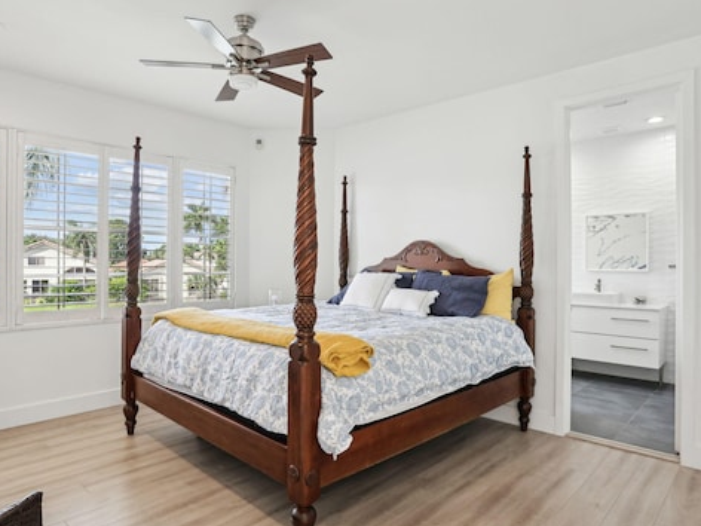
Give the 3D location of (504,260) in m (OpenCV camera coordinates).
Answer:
(1.30, -0.02, 4.09)

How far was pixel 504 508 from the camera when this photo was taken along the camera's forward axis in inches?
103

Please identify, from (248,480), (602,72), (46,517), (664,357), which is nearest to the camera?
(46,517)

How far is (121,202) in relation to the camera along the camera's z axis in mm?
4384

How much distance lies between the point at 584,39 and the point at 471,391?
8.03 ft

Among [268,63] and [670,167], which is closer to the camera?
[268,63]

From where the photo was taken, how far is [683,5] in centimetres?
273

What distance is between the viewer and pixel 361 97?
171 inches

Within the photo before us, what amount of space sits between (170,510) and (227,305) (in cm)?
286

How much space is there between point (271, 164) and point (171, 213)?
1271mm

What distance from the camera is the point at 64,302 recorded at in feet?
13.3

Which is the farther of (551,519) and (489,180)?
(489,180)

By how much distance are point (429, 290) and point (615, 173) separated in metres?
3.12

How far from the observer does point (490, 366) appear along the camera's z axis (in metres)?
3.36

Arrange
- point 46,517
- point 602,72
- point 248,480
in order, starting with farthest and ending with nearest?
point 602,72
point 248,480
point 46,517

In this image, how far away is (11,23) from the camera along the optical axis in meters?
2.93

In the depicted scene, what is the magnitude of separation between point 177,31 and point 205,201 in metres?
2.19

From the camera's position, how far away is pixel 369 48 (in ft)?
10.8

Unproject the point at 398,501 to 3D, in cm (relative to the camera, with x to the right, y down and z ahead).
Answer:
(27, 133, 269)

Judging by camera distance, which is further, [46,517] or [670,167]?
[670,167]

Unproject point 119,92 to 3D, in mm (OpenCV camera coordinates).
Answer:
(-2059, -1515, 4219)

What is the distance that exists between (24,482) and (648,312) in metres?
5.41

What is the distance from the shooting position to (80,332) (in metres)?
4.15
